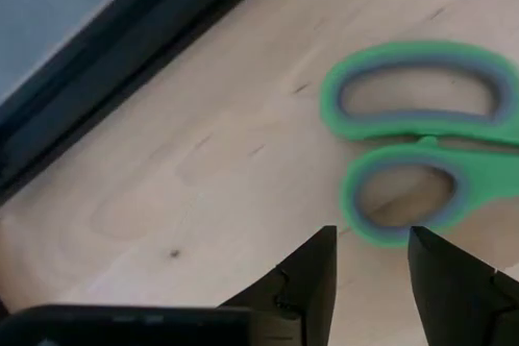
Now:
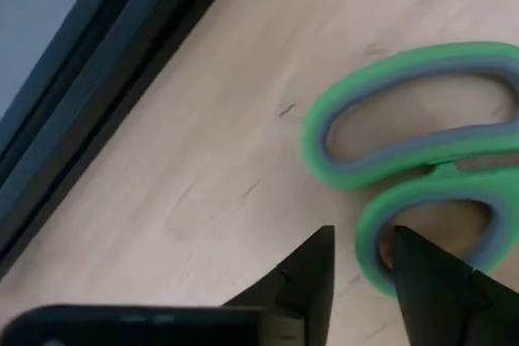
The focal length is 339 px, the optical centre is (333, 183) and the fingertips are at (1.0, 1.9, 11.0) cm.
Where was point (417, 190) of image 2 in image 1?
[403, 152]
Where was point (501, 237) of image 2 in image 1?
[458, 206]
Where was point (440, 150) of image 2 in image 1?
[429, 124]
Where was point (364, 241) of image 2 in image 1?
[353, 194]
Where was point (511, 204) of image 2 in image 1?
[473, 182]
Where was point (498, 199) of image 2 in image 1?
[464, 175]
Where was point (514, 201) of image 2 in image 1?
[476, 180]
